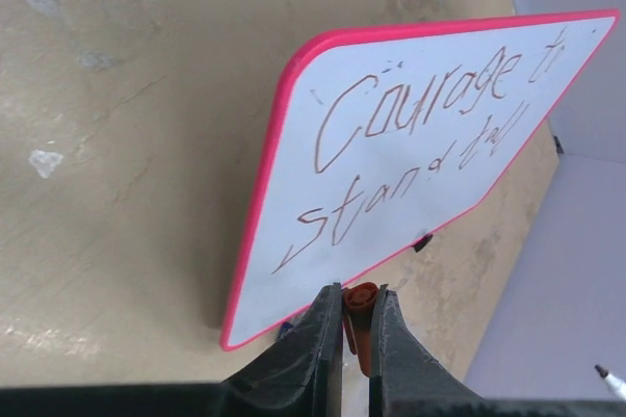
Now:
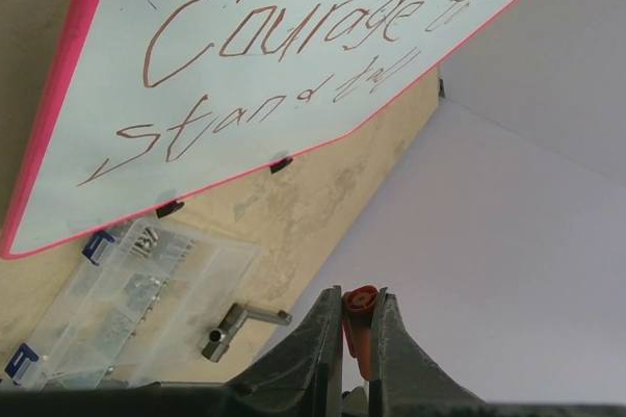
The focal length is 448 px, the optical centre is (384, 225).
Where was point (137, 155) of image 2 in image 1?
[312, 240]
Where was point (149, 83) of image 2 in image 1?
[318, 170]
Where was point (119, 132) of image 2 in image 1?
[299, 218]
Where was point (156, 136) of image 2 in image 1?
[324, 220]
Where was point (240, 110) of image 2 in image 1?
[385, 187]
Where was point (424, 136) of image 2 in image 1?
[553, 194]
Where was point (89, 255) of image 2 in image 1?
hidden
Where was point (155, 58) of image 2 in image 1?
[322, 146]
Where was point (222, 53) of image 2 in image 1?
[367, 134]
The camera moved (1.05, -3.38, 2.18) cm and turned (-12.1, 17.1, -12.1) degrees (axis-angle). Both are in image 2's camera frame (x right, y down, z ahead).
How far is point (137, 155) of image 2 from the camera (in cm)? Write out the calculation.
In image 1: (312, 240)
Lens distortion: small
With the camera's turn undone = (312, 240) rotated by (12.1, -17.1, 12.1) degrees = (170, 108)
Parallax in y = 108 - 155 = -47 px
Pixels from centre = 108 - 225 = -117 px
Depth = (focal length * move down - pixels from centre * move ahead) / parallax = (448 * (-3.38) - (-117) * 2.18) / (-47) = (-1514.24 - (-255.06)) / (-47) = -1259.18 / (-47) = 26.8 cm
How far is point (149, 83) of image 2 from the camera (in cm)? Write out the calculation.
In image 1: (318, 170)
Lens distortion: small
With the camera's turn undone = (318, 170) rotated by (12.1, -17.1, 12.1) degrees = (190, 29)
Parallax in y = 29 - 83 = -54 px
Pixels from centre = 29 - 225 = -196 px
Depth = (focal length * move down - pixels from centre * move ahead) / parallax = (448 * (-3.38) - (-196) * 2.18) / (-54) = (-1514.24 - (-427.28)) / (-54) = -1086.96 / (-54) = 20.1 cm
